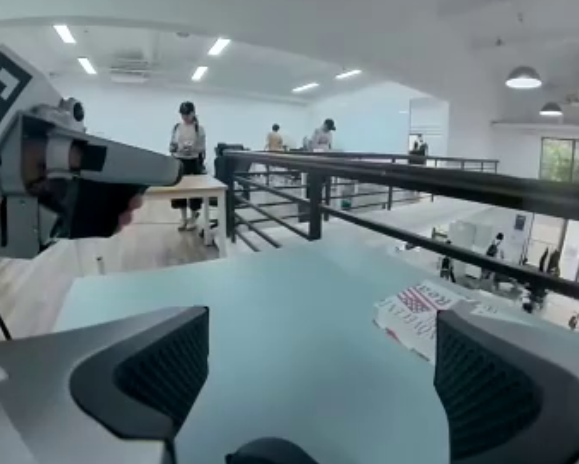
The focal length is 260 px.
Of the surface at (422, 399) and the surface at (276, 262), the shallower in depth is the surface at (422, 399).
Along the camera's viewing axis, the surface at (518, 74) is 6.9ft out.
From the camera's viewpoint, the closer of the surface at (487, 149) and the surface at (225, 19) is the surface at (225, 19).
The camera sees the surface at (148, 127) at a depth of 18.5ft.
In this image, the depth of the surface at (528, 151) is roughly 13.6ft.
